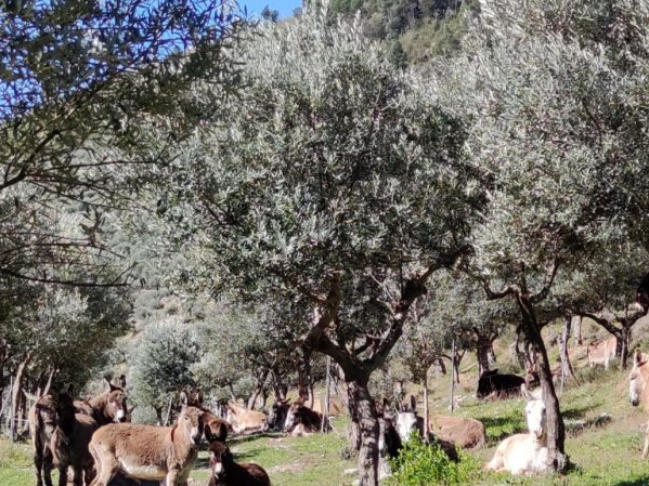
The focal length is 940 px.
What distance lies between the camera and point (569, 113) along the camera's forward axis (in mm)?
12074

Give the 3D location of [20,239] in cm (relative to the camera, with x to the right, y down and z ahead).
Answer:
(-369, -4, 1182)

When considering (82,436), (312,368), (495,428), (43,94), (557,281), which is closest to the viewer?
(43,94)

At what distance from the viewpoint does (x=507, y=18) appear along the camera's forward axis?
14.2 meters

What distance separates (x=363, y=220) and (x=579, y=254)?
390 cm

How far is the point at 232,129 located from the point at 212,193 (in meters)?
1.13

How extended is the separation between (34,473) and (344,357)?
1641cm

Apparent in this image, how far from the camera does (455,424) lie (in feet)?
84.6

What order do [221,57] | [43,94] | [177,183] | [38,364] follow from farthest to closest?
[38,364], [177,183], [221,57], [43,94]

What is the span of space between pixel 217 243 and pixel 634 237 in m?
5.91

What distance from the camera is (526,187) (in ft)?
43.4

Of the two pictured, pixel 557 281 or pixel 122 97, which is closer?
pixel 122 97

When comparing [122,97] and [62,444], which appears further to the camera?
[62,444]

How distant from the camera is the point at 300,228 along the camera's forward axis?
13.1 metres

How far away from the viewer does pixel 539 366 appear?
18.3 metres

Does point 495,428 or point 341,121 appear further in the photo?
point 495,428

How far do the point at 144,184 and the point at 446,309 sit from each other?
3157cm

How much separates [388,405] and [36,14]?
2582 cm

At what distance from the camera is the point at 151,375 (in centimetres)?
6306

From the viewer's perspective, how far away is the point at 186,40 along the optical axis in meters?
9.20

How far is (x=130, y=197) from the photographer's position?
32.1ft

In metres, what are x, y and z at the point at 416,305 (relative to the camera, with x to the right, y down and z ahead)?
(2.90, 1.97, 29.56)

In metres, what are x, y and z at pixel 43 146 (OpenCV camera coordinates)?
(-2.31, -0.80, 8.02)
